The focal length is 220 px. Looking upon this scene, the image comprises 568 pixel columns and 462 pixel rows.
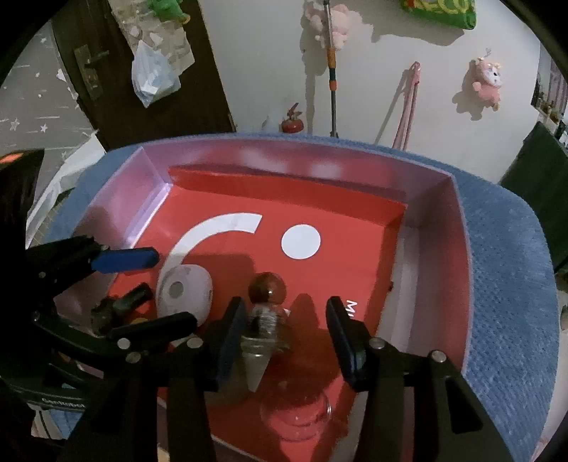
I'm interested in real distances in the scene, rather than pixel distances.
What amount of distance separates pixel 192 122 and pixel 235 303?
1.204 metres

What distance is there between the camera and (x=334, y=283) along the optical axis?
15.5 cm

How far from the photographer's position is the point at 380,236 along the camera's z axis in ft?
0.537

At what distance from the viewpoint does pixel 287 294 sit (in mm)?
158

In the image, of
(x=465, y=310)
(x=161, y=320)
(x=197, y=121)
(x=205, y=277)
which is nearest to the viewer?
(x=465, y=310)

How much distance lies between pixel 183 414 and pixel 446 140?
1337 millimetres

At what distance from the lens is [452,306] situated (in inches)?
3.32

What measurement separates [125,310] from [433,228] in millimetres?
262

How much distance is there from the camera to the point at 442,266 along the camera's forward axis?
0.109 metres

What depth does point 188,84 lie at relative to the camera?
2.659 feet

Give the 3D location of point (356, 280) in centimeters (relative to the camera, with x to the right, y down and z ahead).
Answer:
(5.3, 2.5, 15.3)

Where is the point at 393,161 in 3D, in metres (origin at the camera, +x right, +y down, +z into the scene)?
(0.074, -0.058, 0.127)

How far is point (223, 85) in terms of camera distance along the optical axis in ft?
3.391

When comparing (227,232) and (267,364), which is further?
(227,232)

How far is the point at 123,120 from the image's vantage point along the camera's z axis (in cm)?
57.4

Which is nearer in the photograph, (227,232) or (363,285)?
(363,285)

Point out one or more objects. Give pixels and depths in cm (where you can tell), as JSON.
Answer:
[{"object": "pink box", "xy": [458, 227], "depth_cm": 9.7}, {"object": "glass bottle", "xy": [265, 320]}]

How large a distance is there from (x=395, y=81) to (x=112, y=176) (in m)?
1.130
